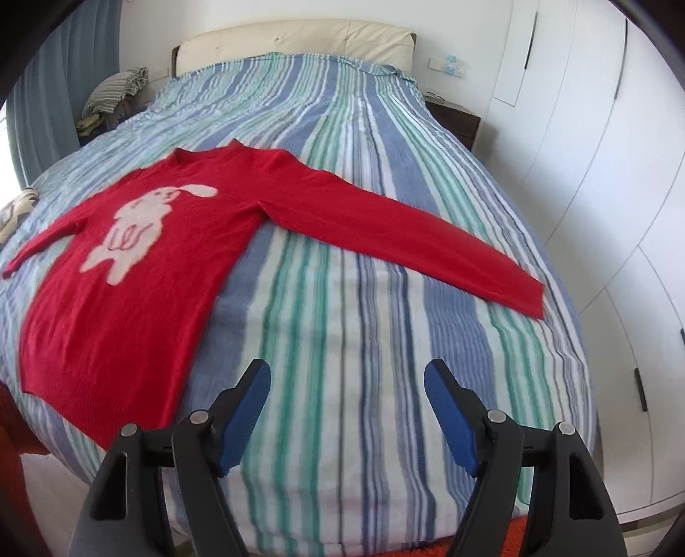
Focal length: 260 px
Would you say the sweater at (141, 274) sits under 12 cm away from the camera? no
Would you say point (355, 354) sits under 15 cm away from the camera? no
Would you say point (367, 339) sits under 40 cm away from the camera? yes
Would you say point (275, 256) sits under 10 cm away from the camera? no
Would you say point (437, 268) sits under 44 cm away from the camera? yes
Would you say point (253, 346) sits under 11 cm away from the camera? no
